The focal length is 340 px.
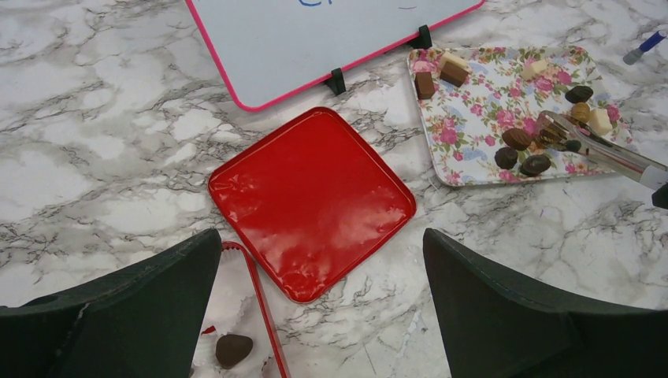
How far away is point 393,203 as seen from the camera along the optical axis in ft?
1.332

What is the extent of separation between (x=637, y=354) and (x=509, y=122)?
47.8cm

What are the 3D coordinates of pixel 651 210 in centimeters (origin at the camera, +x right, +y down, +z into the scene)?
(41.5, 2.3, 44.6)

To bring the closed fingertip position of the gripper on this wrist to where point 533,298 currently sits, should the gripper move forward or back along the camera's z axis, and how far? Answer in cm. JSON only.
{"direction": "back", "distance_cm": 7.4}

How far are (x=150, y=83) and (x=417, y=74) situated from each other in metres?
0.351

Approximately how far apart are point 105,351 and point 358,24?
44.3 centimetres

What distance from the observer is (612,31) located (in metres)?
0.567

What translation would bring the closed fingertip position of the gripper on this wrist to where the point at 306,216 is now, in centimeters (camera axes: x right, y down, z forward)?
(-2.7, 0.8, 24.0)

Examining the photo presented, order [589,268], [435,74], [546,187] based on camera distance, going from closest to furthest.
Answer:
[589,268] → [546,187] → [435,74]

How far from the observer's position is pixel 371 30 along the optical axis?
0.443 m

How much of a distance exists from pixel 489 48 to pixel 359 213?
32.5 centimetres

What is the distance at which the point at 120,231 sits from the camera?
0.365 metres

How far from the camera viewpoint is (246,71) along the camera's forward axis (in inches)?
15.36

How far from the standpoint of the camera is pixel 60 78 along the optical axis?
42.5 centimetres

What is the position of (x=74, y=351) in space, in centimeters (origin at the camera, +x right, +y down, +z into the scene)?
(-5.1, 3.1, 6.5)

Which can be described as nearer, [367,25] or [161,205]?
[161,205]

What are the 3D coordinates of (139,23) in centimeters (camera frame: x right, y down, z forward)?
(-27.4, -23.7, 47.0)

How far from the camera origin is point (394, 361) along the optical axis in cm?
34.7

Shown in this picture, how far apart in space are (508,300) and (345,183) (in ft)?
1.096

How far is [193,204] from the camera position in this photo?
0.384 metres

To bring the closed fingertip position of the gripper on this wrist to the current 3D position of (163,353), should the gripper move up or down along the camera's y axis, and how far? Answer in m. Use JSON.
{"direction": "down", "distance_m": 0.028}

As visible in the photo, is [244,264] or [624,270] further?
[624,270]

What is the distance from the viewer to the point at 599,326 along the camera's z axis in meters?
0.051

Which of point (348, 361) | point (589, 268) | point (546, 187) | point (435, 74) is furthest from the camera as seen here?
point (435, 74)

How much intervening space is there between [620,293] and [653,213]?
131 millimetres

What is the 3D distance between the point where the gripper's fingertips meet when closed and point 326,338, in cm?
23.8

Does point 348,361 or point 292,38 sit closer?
point 348,361
